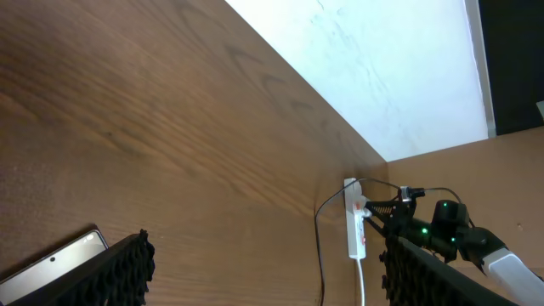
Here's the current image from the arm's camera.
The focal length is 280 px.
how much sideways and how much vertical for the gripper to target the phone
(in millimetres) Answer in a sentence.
Along its own axes, the gripper should go toward the phone by 184 millimetres to the left and 115 millimetres down.

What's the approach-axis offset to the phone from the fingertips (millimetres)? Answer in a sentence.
The forward distance from the fingertips along the approach axis to the phone is 97 millimetres.

